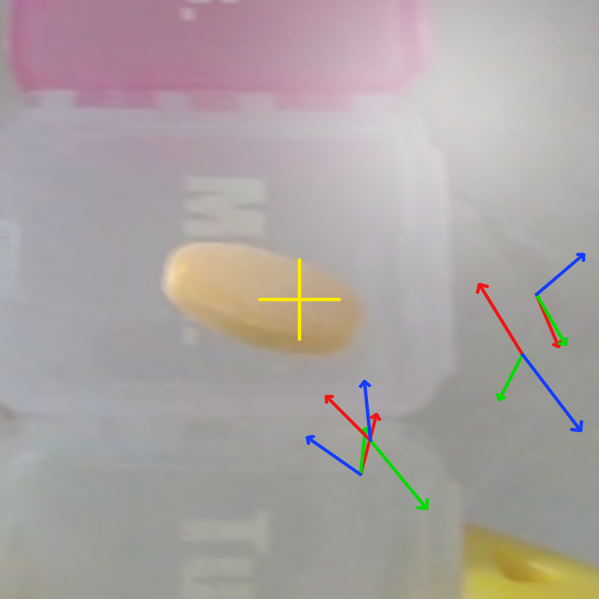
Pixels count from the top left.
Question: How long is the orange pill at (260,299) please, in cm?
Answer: 1.8 centimeters

